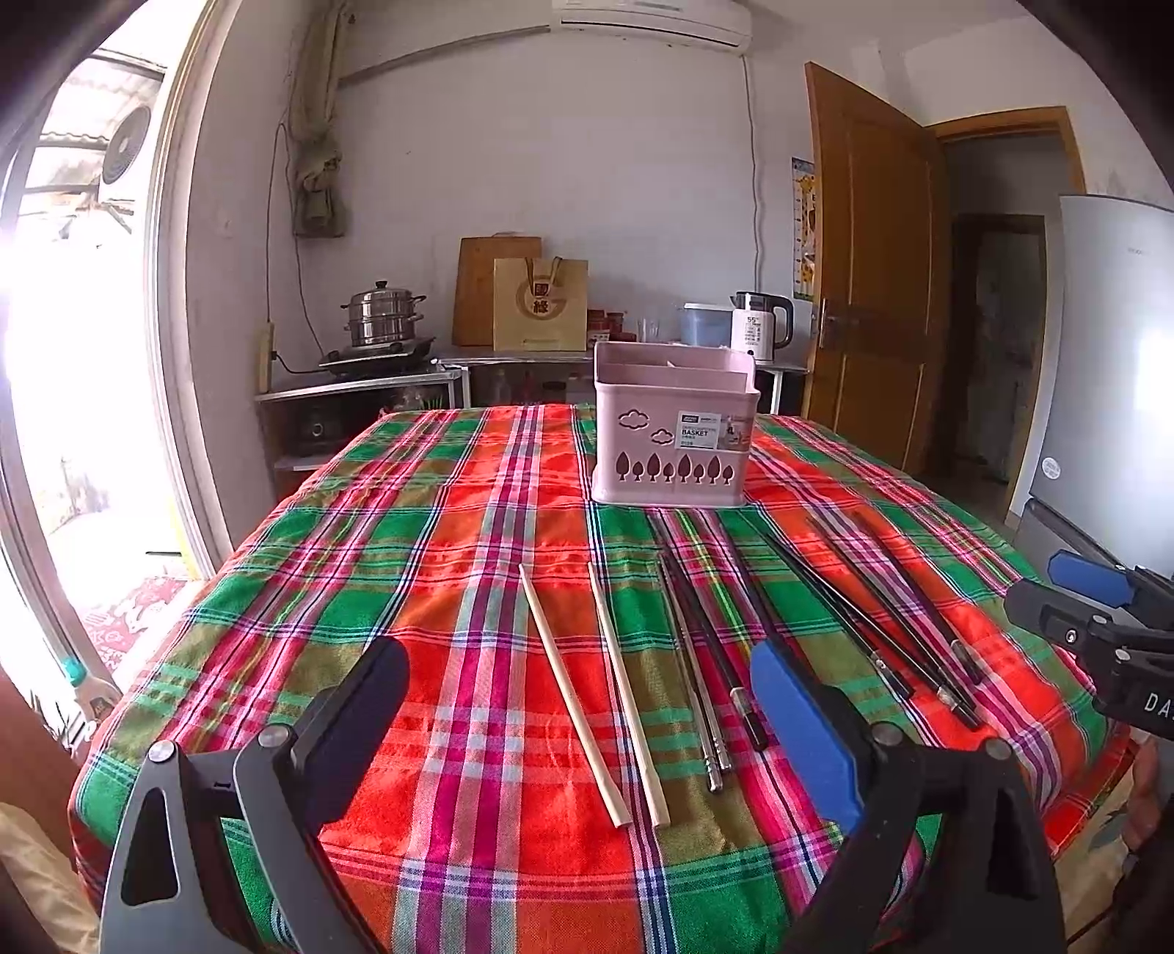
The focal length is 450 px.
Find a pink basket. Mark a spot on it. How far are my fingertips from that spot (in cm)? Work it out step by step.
Where the fingertips would meet: pixel (581, 631), depth ~ 13.1 cm
Pink basket: pixel (674, 419), depth ~ 37.7 cm
Ahead = object depth - fingertip depth = 37.7 - 13.1 = 24.6 cm
Right of the fingertips ~ 8.0 cm
Down from the fingertips ~ -11.6 cm
Total distance = sqrt(ahead**2 + right**2 + down**2) = sqrt(24.6**2 + 8.0**2 + (-11.6)**2) = 28.3 cm
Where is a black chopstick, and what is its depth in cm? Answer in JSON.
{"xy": [679, 581], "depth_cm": 30.0}
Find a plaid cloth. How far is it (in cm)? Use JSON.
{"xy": [475, 836], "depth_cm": 13.7}
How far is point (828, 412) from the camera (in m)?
1.423
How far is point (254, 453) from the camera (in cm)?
119.7
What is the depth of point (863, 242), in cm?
115.0
